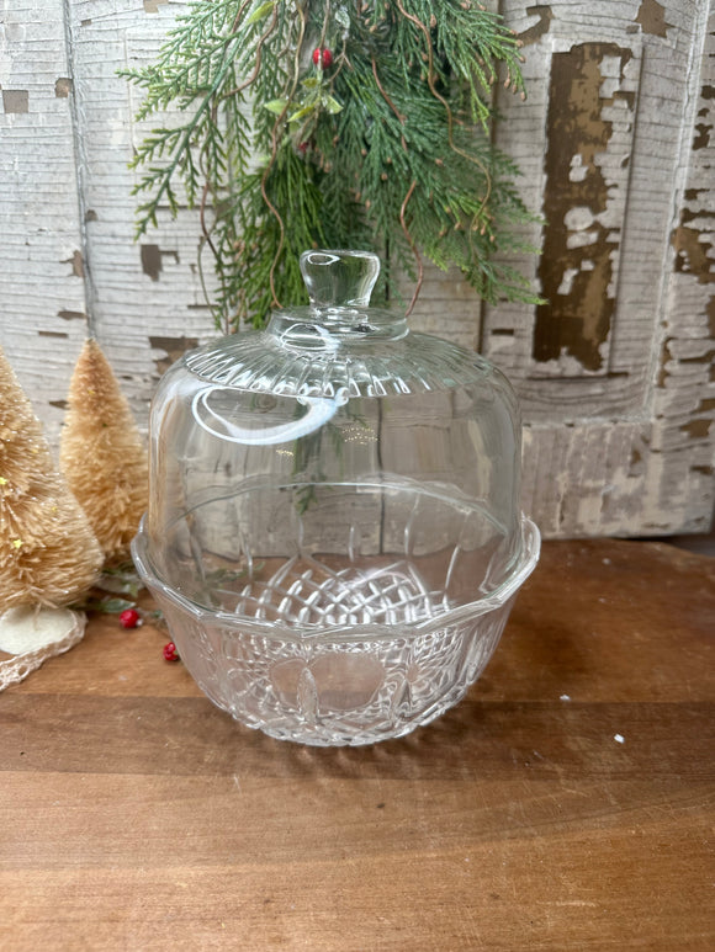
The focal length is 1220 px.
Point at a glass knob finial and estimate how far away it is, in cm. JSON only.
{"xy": [339, 277], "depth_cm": 70.4}
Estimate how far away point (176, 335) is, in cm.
90.2
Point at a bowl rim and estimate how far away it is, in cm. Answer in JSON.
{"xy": [343, 628], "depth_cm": 63.4}
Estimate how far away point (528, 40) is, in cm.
83.0
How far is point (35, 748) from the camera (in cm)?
69.0
